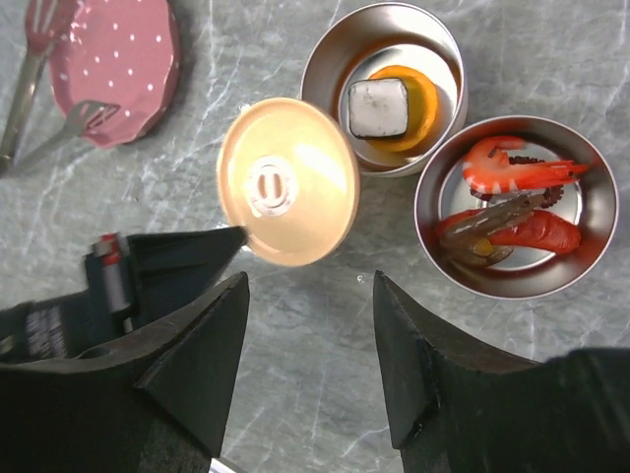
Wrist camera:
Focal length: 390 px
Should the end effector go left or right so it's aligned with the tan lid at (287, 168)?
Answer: left
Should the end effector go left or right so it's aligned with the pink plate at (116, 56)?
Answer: left
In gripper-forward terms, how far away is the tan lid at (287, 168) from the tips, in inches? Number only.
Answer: 4.7
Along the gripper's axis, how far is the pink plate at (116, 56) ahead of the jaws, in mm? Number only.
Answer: 345
